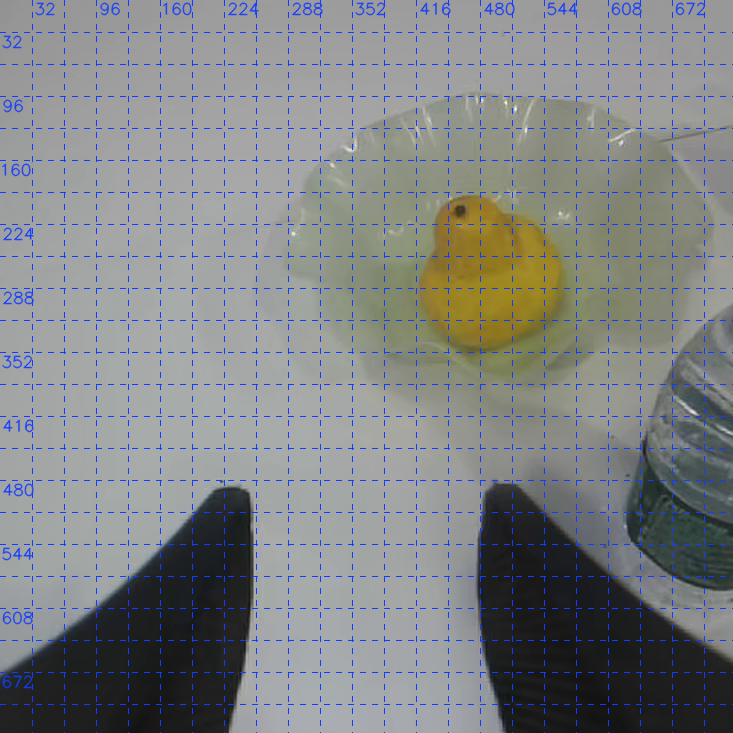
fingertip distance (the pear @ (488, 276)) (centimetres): 27
